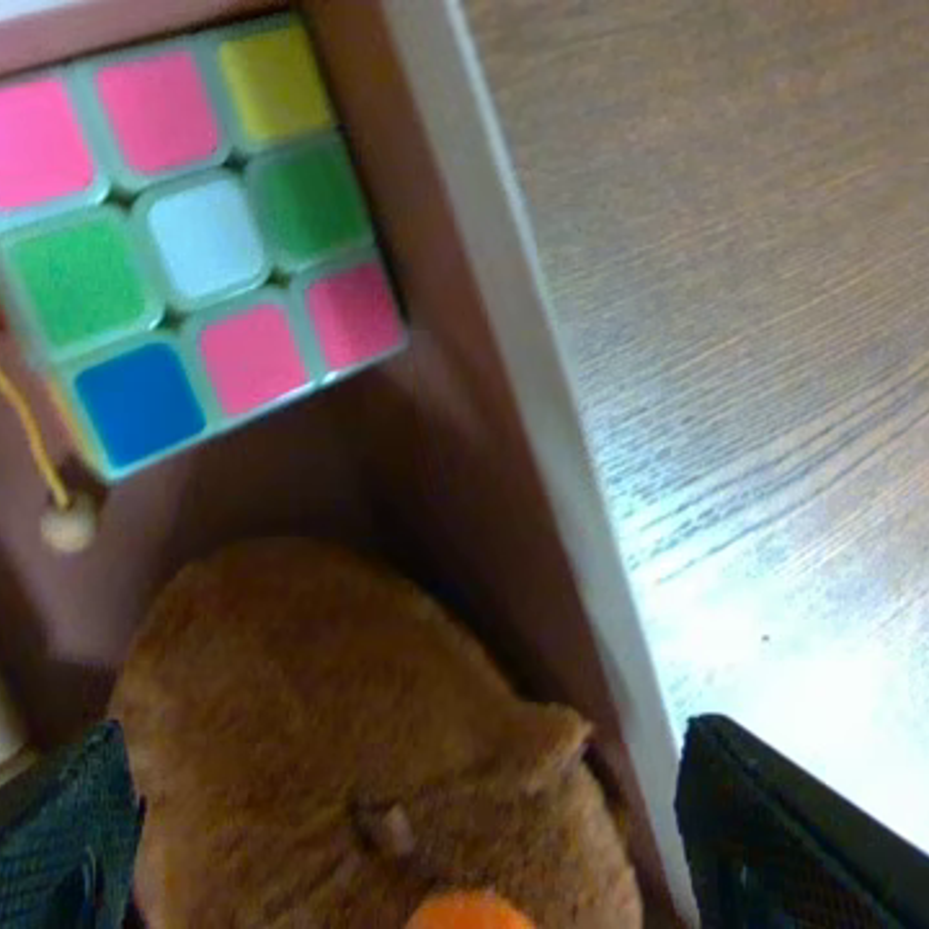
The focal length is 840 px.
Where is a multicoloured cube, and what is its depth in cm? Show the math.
Position in the image: (158, 205)
Opposite edges: (102, 55), (234, 424)
Span in pixels = sqrt((234 - 102)**2 + (424 - 55)**2) = 392 px
Physical span ~ 5.5 cm
Depth = focal length * physical span / span in pixels = 840 * 5.5 / 392 = 11.8 cm
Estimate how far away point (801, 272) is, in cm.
28.2
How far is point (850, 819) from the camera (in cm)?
6.9
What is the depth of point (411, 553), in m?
0.203
